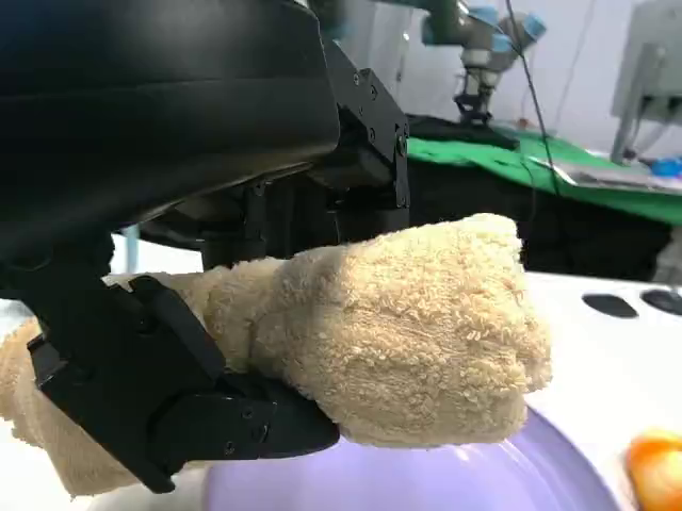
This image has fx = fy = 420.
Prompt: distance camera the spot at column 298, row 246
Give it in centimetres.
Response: 84.3 cm

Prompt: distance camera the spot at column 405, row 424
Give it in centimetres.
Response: 10.4 cm

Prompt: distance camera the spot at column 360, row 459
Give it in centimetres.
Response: 23.5 cm

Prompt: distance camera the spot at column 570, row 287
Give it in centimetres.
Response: 51.7 cm

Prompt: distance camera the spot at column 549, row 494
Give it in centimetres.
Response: 21.7 cm

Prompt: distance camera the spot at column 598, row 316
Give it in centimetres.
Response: 44.8 cm

